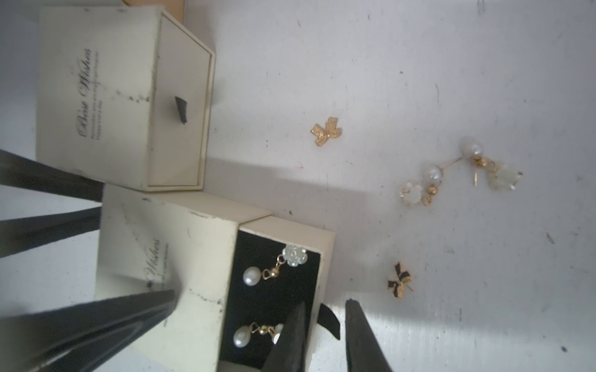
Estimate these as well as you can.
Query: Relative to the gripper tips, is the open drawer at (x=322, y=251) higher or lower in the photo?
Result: higher
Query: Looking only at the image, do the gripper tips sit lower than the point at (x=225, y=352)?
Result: no
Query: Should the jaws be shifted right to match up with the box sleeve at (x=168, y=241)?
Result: no
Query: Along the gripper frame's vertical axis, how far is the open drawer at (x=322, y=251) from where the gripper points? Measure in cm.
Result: 2.7 cm up
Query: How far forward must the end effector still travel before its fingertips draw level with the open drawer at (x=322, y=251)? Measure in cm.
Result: approximately 0.7 cm
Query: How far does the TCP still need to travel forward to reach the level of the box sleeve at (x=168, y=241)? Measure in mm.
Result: approximately 16 mm
